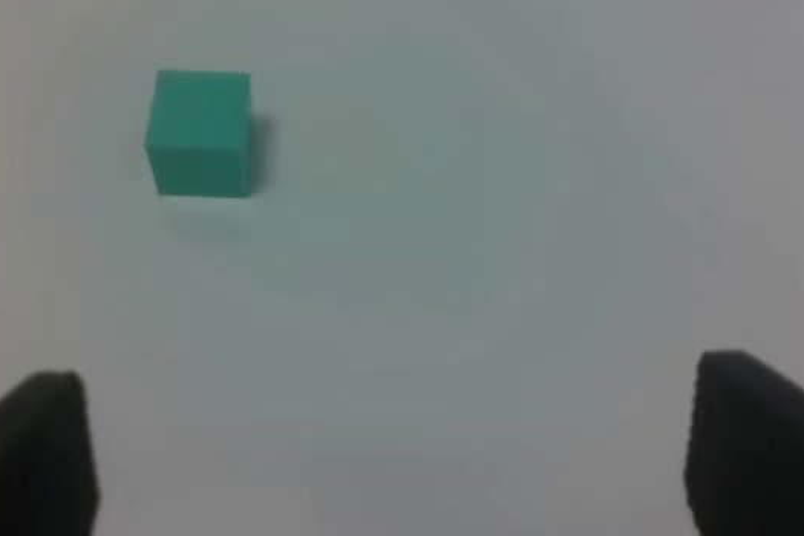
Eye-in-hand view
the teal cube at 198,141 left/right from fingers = left by 57 mm
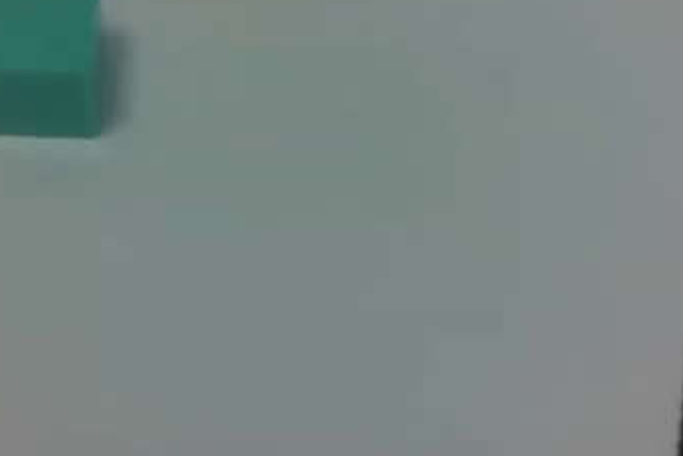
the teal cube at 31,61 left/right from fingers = left by 57 mm
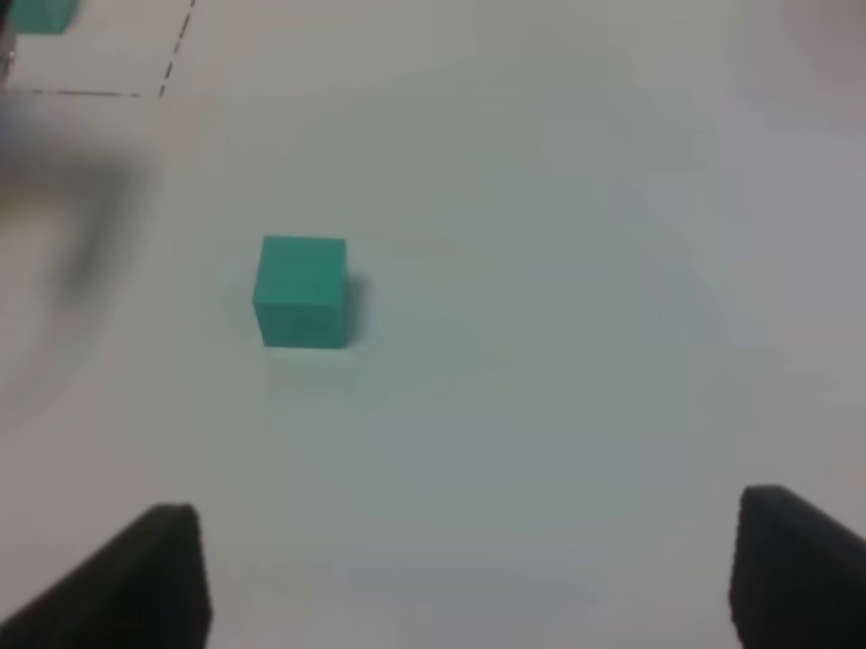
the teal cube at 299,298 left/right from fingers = left by 57 mm
